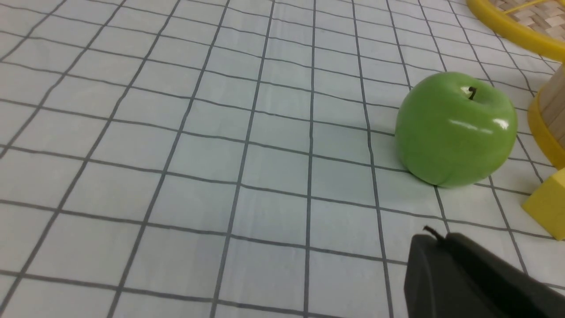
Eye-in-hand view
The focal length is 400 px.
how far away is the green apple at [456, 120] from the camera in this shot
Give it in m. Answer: about 0.259 m
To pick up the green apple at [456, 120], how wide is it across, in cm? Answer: about 7.8 cm
